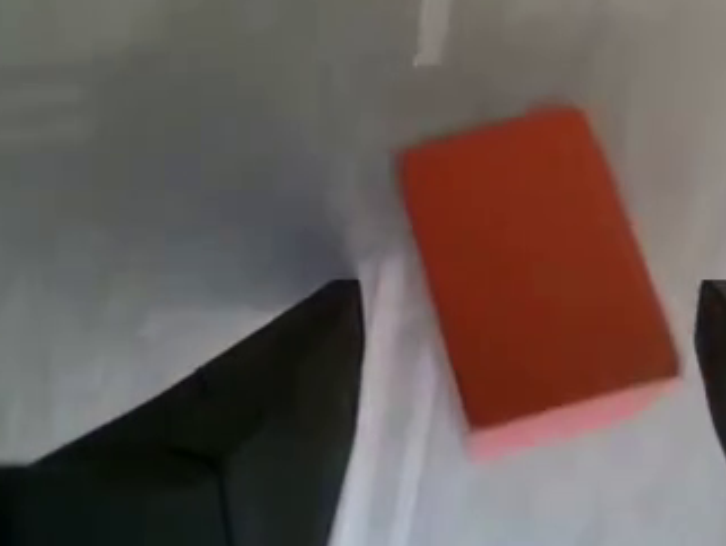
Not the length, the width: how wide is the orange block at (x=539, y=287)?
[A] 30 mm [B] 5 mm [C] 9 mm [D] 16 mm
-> A
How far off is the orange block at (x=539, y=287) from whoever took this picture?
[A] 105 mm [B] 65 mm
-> A
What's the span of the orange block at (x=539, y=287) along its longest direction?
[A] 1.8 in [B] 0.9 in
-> A
